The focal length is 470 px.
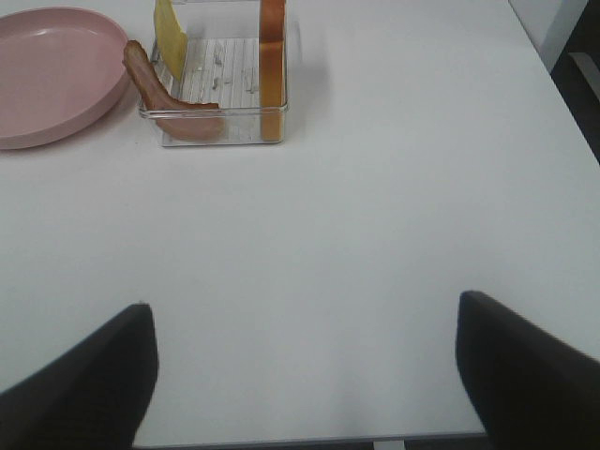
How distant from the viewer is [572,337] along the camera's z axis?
345 millimetres

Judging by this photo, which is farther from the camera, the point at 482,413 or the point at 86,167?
the point at 86,167

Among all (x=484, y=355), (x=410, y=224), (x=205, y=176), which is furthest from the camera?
(x=205, y=176)

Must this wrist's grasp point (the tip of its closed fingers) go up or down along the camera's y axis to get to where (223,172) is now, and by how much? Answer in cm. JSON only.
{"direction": "up", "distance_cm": 6.4}

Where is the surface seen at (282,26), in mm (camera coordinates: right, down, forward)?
(-14, -144, 372)

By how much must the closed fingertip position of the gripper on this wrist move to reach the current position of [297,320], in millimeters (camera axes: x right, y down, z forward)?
(-2, 53, 233)

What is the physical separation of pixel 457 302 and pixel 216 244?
0.198 m

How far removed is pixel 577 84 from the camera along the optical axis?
1515 millimetres

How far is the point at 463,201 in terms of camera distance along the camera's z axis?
416 mm

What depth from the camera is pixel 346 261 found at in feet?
1.254

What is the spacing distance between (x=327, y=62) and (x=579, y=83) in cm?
133.5

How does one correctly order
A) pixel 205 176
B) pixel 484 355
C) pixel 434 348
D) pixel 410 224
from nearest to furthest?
pixel 484 355, pixel 434 348, pixel 410 224, pixel 205 176

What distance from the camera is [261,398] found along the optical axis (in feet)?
1.054

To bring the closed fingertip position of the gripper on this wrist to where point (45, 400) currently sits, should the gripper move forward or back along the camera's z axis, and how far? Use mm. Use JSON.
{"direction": "back", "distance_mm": 45}

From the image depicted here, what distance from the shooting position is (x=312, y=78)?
51.3cm

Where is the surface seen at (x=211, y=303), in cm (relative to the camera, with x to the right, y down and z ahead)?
(-6.8, 7.3, 36.1)

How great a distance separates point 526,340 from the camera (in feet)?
0.300

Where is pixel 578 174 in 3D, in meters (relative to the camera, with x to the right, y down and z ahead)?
(0.255, -0.031, 0.433)

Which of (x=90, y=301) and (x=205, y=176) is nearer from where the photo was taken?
(x=90, y=301)

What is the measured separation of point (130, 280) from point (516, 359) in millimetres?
333

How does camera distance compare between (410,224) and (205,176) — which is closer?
(410,224)

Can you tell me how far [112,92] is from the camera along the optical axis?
46.5cm

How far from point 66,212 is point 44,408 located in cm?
37.7

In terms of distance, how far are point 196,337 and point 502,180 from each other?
299mm

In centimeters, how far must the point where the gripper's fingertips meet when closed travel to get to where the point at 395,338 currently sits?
24.3

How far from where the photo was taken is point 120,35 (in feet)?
1.697

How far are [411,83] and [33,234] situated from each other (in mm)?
394
